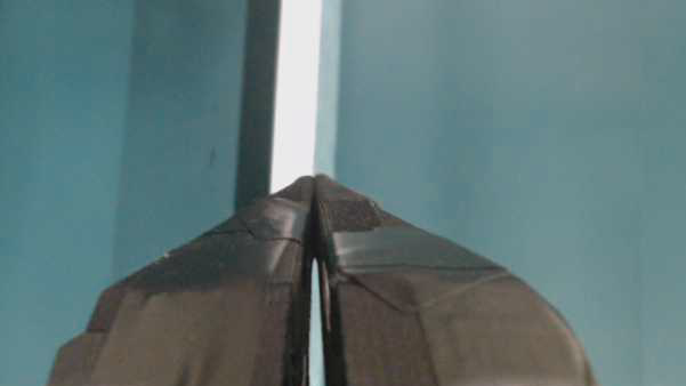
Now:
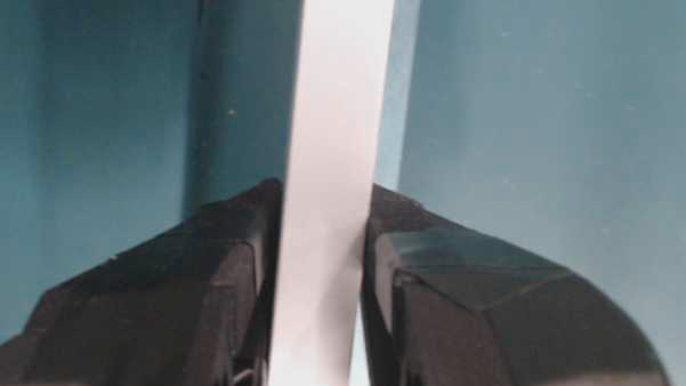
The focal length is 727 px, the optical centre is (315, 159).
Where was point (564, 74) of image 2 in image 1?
[422, 172]
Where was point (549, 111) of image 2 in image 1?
[416, 193]
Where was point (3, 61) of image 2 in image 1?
[103, 173]
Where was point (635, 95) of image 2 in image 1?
[464, 182]
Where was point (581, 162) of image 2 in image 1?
[438, 223]
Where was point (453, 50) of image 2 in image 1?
[358, 160]
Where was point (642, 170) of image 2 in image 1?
[475, 226]
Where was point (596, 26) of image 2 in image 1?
[437, 145]
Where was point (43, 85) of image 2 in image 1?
[125, 187]
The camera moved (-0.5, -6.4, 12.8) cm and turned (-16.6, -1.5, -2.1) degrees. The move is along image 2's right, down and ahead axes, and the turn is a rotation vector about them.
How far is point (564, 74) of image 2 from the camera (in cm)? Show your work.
In image 1: (422, 172)
Lens distortion: small
Without the rotation = (422, 172) rotated by (16.6, 1.5, 2.1) degrees = (449, -39)
Disparity in x = 449 − 564 = -115 px
Pixels from centre = 449 − 315 = 134 px
Depth = (focal length × move right − pixels from centre × move ahead) ÷ disparity = (727 × (-0.5) − 134 × 12.8) ÷ (-115) = (-363.5 − 1715.2) ÷ (-115) = -2078.7 ÷ (-115) = 18.1 cm
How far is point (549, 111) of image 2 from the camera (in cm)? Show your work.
In image 1: (416, 193)
Lens distortion: small
Without the rotation = (416, 193) rotated by (16.6, 1.5, 2.1) degrees = (441, -17)
Disparity in y = -17 − 111 = -128 px
Pixels from centre = -17 − 159 = -176 px
Depth = (focal length × move down − pixels from centre × move ahead) ÷ disparity = (727 × (-6.4) − (-176) × 12.8) ÷ (-128) = (-4652.8 − (-2252.8)) ÷ (-128) = -2400 ÷ (-128) = 18.8 cm
